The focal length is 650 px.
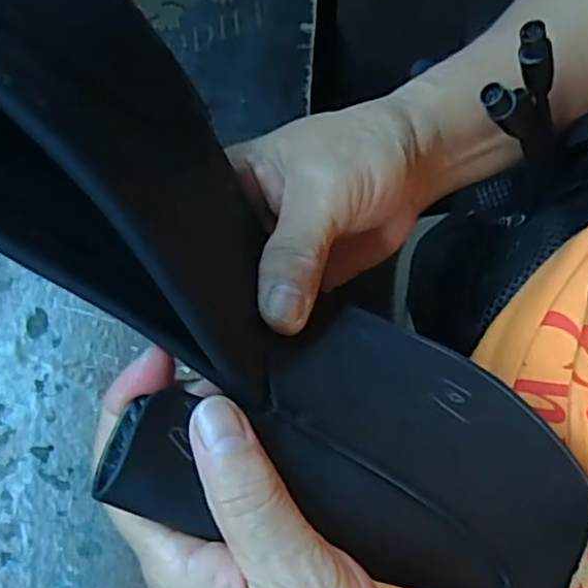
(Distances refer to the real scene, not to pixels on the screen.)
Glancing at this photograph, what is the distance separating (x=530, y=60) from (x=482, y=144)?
0.163 ft

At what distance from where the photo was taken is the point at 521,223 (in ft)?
1.182

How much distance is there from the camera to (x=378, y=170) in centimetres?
25.0

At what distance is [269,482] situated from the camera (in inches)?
6.99

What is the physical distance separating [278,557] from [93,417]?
0.499 ft

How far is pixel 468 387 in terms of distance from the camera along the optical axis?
0.236 meters

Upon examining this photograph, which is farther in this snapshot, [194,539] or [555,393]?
[555,393]

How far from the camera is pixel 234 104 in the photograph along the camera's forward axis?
1.231 ft

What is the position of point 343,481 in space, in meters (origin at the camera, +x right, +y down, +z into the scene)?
(0.015, 0.060, 0.202)

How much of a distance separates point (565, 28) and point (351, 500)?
0.756 feet

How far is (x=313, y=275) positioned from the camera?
0.758ft

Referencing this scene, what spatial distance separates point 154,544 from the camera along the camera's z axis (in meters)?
0.181

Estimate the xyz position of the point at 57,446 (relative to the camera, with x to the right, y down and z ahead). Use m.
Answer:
(-0.109, 0.071, 0.288)

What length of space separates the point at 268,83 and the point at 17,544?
0.270m

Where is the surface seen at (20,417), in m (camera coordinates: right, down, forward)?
(-0.126, 0.058, 0.291)

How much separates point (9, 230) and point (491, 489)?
174 millimetres

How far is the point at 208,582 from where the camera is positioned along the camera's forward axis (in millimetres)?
175

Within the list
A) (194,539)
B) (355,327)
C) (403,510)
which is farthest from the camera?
(355,327)

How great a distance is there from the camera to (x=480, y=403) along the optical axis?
233 mm

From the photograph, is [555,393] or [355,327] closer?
[355,327]

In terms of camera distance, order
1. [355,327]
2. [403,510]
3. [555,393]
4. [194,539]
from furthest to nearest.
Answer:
1. [555,393]
2. [355,327]
3. [403,510]
4. [194,539]

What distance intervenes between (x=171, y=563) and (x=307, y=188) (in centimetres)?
13.6
